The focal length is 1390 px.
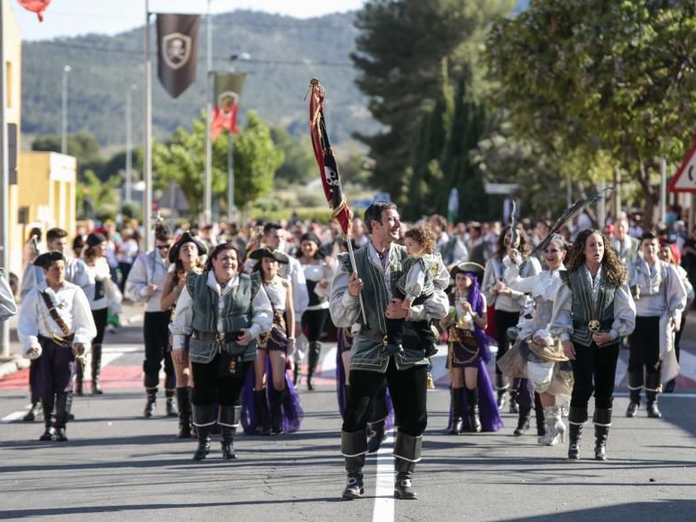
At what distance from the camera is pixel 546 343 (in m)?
11.6

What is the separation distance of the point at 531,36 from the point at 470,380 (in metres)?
14.8

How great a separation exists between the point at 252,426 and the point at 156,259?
2.58 m

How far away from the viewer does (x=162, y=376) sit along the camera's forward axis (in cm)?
1825

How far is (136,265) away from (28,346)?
282 cm

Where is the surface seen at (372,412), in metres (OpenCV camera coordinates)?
(0.18, 1.14, 10.48)

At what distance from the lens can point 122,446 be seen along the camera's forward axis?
1197cm

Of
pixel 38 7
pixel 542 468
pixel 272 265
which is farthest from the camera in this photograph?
pixel 38 7

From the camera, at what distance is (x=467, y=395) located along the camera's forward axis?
41.9 feet

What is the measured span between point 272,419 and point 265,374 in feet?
1.38

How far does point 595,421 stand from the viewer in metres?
11.0

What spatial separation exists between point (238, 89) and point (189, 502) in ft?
123

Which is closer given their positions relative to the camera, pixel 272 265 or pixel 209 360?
pixel 209 360

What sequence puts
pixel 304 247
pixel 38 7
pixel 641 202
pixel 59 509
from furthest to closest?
pixel 641 202 → pixel 38 7 → pixel 304 247 → pixel 59 509

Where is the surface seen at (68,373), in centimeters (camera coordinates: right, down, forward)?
(-245, 98, 1223)

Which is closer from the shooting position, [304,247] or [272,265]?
[272,265]

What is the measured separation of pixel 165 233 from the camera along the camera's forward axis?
1466cm

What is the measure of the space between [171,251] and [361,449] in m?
3.96

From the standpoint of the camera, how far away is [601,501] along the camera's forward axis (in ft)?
29.7

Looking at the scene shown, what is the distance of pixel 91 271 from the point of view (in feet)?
50.9

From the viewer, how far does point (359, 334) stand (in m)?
9.13

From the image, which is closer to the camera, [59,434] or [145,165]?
[59,434]

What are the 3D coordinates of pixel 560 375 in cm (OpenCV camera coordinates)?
(178, 96, 1160)
